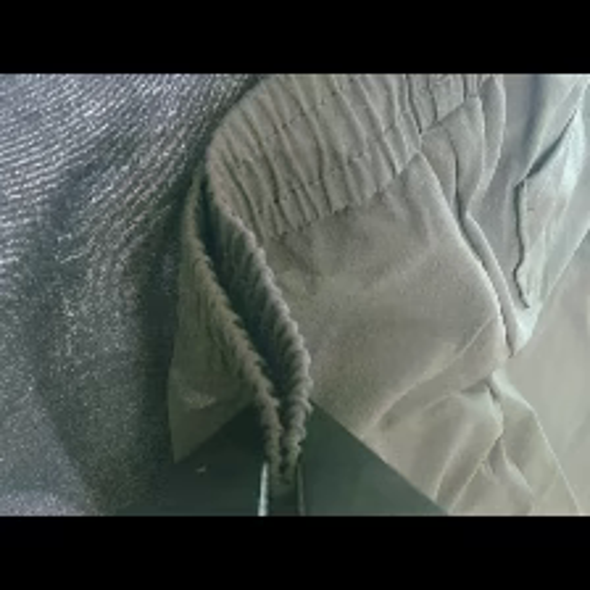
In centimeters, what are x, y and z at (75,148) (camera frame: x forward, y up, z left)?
(15.4, 3.8, 4.9)

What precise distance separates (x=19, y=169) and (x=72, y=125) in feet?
0.057

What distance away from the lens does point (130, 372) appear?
0.203 meters

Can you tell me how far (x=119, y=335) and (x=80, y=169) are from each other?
0.181 ft

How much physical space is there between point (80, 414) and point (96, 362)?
0.018m

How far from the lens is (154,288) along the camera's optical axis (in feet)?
0.639

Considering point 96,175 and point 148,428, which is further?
point 148,428

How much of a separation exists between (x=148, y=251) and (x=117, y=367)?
0.127 feet

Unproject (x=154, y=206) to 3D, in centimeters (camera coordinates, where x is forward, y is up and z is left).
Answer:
(18.1, 2.8, 3.5)

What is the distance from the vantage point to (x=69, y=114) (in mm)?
151

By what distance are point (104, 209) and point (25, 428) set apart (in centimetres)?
6.6

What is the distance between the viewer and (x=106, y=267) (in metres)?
0.176

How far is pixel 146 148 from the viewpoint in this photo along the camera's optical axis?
0.172 meters

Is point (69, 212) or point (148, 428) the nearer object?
point (69, 212)

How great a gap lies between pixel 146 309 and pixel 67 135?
6.2 centimetres

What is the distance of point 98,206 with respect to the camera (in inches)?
6.52

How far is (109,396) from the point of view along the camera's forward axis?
201 mm

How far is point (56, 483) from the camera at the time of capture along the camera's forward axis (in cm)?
19.8

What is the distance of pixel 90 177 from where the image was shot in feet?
0.526

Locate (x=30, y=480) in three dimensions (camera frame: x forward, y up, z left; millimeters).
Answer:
(188, -52, 73)
